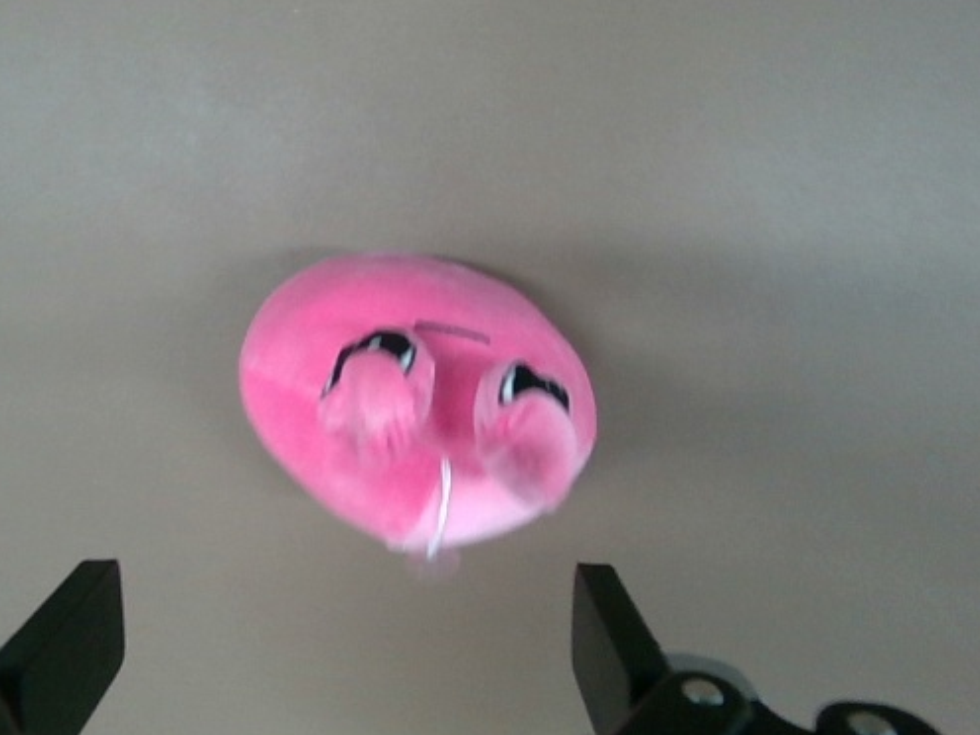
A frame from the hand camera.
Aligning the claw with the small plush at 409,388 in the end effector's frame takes 1.6 centimeters to the right and 2.3 centimeters up.
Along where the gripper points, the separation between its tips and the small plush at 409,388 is 13.6 centimeters.
